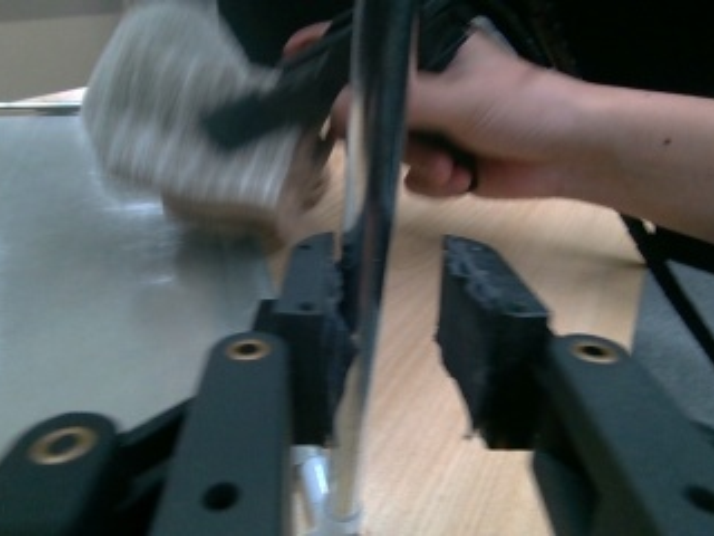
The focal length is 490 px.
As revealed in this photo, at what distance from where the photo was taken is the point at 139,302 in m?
0.25

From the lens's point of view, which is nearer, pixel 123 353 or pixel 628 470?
pixel 628 470

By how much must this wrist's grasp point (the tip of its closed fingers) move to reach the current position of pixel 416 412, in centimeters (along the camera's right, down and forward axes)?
(1.9, 5.3, 9.2)

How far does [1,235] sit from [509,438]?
32.3cm

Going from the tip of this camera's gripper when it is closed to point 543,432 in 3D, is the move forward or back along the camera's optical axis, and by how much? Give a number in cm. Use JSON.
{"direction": "back", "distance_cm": 3.7}

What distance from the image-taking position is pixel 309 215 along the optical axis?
1.106 ft

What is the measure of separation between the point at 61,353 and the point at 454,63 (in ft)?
0.73

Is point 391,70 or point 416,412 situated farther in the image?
point 416,412

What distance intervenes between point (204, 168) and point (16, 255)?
13.0cm

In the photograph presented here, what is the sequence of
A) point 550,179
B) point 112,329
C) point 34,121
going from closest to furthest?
point 112,329, point 550,179, point 34,121

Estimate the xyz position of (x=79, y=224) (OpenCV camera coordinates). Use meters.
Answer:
(-0.180, -0.028, 0.307)

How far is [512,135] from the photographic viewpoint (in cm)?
23.6

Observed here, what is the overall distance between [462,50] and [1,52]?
1.67 m

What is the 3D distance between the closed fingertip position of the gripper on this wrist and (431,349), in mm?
131

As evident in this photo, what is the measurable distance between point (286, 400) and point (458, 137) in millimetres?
201

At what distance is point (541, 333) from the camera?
0.08 m

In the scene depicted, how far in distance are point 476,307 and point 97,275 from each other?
0.24m

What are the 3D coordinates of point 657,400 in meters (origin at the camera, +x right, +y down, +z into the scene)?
(0.038, 0.017, 0.063)

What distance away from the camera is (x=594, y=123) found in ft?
0.77

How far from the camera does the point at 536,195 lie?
271 mm

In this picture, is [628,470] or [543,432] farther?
[543,432]

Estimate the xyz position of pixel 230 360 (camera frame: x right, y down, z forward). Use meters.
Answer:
(-0.018, 0.013, 0.070)

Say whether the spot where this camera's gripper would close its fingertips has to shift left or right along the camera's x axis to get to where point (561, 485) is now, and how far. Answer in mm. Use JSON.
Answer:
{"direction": "right", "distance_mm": 23}

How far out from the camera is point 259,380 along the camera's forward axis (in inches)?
2.58

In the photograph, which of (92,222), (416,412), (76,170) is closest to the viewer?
(416,412)

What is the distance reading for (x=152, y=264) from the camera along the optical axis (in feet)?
0.91

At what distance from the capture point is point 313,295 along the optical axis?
8.1cm
